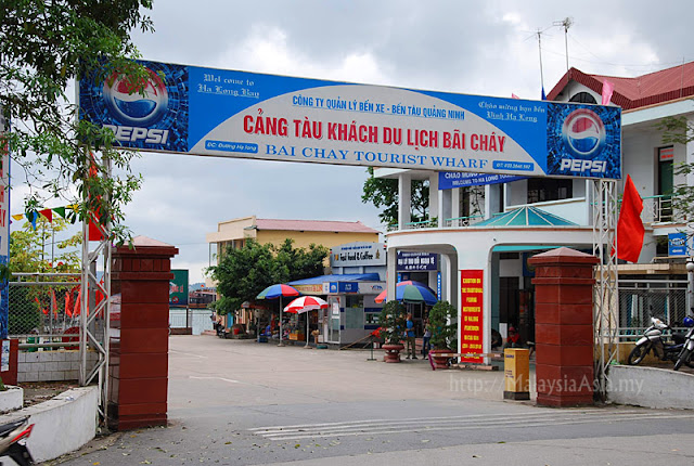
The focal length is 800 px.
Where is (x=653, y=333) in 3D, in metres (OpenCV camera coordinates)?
(6.13, 2.01, 15.95)

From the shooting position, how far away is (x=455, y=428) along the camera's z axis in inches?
450

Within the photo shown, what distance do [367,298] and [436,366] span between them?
34.5 ft

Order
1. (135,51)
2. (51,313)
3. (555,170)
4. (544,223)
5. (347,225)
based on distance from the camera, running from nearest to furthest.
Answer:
(135,51) < (51,313) < (555,170) < (544,223) < (347,225)

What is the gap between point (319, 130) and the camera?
1322 cm

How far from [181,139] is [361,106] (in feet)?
10.3

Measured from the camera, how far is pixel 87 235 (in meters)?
11.3

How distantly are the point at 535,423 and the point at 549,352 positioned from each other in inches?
104

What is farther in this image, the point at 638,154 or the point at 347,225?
the point at 347,225

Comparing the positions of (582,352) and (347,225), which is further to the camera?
(347,225)

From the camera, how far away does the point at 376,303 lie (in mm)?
34562

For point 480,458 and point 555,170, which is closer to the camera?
point 480,458

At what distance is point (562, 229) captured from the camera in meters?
22.7

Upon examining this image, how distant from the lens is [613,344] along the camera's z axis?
15.3m

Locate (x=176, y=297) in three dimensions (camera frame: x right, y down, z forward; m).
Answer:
(-12.08, 4.56, 56.38)

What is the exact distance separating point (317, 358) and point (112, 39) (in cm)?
2029

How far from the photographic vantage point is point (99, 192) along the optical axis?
10141 millimetres

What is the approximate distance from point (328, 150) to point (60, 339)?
17.4 ft

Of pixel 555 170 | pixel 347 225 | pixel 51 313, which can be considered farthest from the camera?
pixel 347 225

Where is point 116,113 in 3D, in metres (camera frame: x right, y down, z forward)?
(-3.41, -1.77, 11.79)

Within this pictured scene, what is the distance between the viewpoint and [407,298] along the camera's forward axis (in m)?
28.6

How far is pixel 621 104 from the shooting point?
963 inches

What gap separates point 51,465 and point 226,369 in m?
15.5
